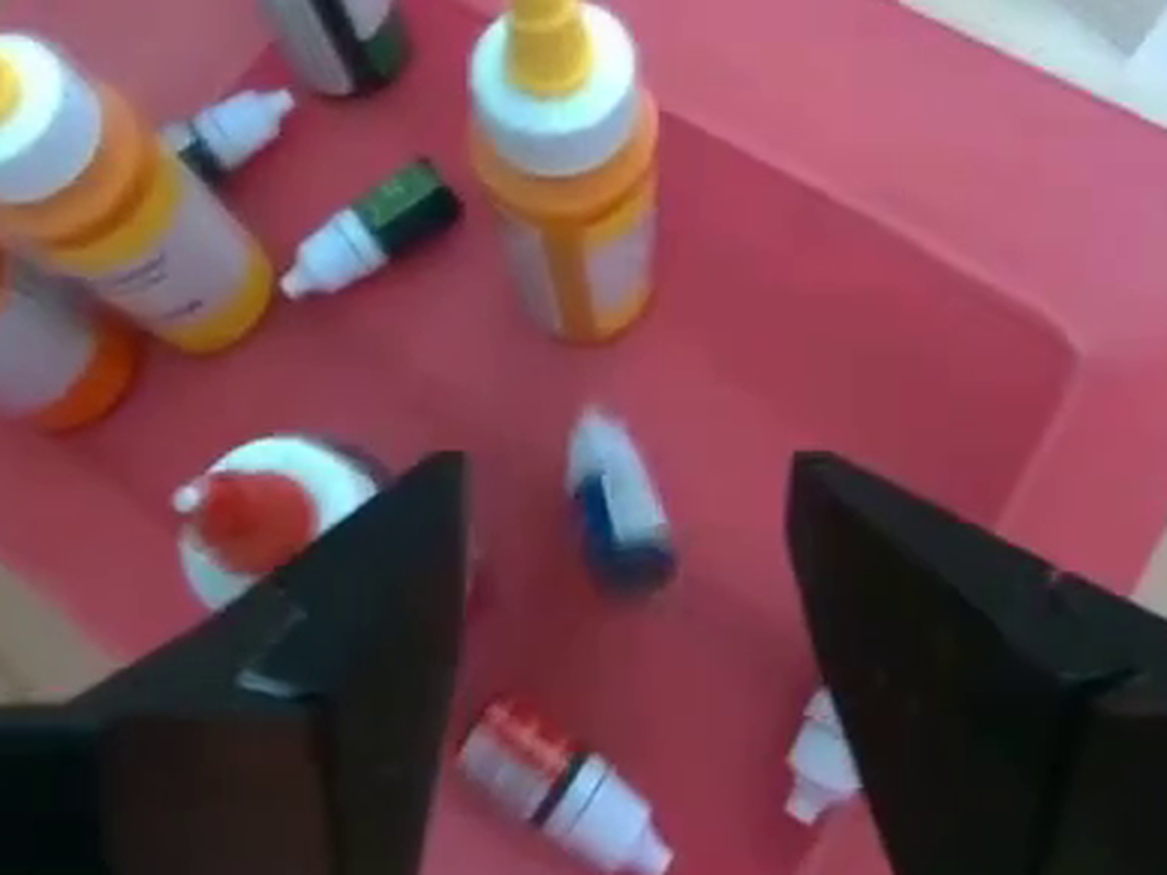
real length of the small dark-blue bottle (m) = 0.04
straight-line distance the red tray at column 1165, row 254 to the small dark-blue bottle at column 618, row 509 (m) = 0.13
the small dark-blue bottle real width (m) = 0.02
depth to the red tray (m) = 0.21
